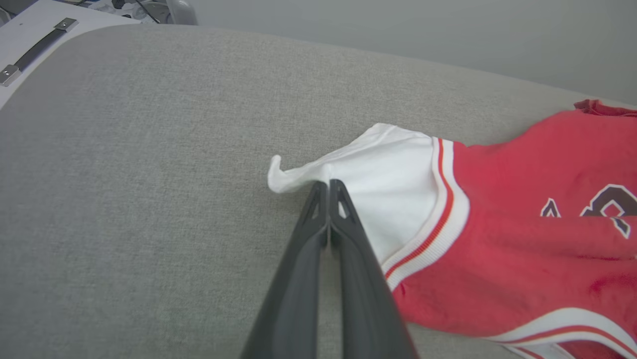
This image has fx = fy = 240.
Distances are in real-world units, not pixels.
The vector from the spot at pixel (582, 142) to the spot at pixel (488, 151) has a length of 11.1 centimetres.
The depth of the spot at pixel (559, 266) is 16.8 centimetres.
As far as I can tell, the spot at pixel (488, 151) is 21.1 centimetres from the camera.
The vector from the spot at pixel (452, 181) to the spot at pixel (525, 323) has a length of 10.1 centimetres.
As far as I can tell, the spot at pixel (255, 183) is 18.2 centimetres from the camera.
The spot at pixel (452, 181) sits 17.9 centimetres from the camera.
